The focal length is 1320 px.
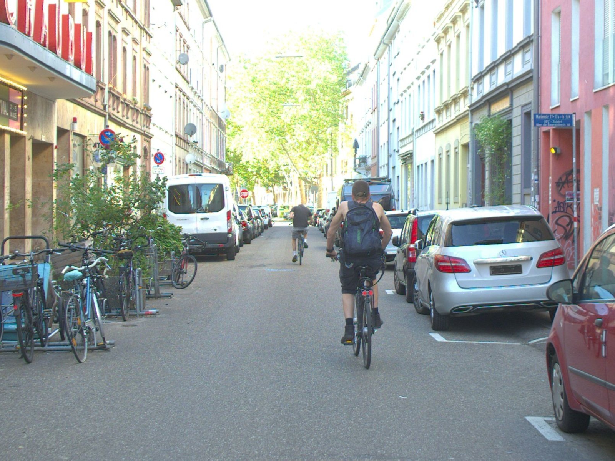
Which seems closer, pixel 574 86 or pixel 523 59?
pixel 574 86

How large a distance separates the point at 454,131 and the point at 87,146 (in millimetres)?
16835

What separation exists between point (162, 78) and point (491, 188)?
774 inches

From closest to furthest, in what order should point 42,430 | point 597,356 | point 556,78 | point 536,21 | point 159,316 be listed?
point 597,356
point 42,430
point 159,316
point 556,78
point 536,21

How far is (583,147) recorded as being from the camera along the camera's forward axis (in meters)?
29.0

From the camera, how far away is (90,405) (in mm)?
10223

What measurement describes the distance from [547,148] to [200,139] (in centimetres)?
4668

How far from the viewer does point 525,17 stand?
35294 millimetres

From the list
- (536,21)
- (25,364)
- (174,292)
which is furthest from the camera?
(536,21)

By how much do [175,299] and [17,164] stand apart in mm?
7391

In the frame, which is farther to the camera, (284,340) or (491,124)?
(491,124)

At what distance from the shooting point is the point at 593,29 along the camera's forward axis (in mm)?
26073

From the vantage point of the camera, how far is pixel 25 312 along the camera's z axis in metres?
12.8

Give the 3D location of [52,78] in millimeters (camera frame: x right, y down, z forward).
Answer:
(-5392, -3194, 27813)

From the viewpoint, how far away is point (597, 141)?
25.7 m

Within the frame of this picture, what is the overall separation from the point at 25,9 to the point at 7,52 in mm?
5142

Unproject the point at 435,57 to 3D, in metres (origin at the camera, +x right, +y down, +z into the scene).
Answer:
(5.69, -7.63, 58.42)

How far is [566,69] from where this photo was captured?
2906cm

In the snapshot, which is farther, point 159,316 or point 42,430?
point 159,316

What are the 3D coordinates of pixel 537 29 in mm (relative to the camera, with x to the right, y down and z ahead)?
(5712, -4952, 32691)

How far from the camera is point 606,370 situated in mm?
7750

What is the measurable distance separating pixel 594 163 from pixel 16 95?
11.9m

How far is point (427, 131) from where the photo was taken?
202 ft
